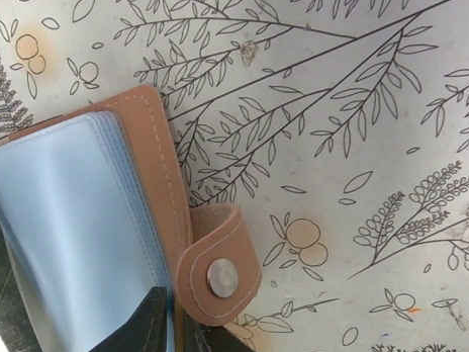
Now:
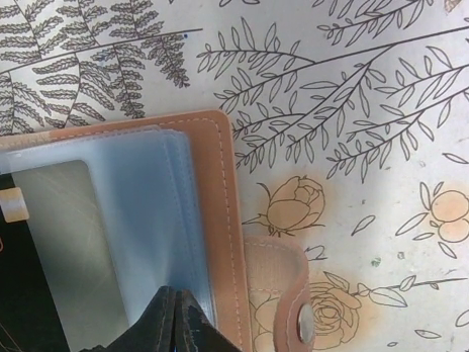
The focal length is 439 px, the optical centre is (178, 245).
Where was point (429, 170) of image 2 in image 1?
[274, 203]
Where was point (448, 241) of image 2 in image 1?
[310, 265]
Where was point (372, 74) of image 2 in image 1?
[202, 128]
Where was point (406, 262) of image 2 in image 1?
[280, 289]
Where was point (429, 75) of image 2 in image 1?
[248, 121]
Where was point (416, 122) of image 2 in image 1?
[250, 163]
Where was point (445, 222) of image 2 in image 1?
[302, 248]
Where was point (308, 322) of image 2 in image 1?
out of view
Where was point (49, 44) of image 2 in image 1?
out of view
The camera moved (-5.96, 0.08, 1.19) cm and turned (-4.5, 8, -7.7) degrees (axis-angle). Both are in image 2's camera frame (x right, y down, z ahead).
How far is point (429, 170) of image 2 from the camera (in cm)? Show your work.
Match in image 1: (274, 203)
Lens distortion: small
Without the rotation = (274, 203) rotated by (4.5, -8, 7.7) degrees = (219, 178)
Parallax in x = 219 - 429 = -210 px
Pixels from centre = 219 - 178 = 41 px
Depth = (focal length · move right - pixels from centre · move ahead) / parallax = (439 · (-5.96) - 41 · 1.19) / (-210) = (-2616.44 - 48.79) / (-210) = -2665.23 / (-210) = 12.7 cm
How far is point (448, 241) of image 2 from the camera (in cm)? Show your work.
Match in image 1: (310, 265)
Lens distortion: small
Without the rotation = (310, 265) rotated by (4.5, -8, 7.7) degrees = (244, 243)
Parallax in x = 244 - 448 = -204 px
Pixels from centre = 244 - 178 = 66 px
Depth = (focal length · move right - pixels from centre · move ahead) / parallax = (439 · (-5.96) - 66 · 1.19) / (-204) = (-2616.44 - 78.54) / (-204) = -2694.98 / (-204) = 13.2 cm
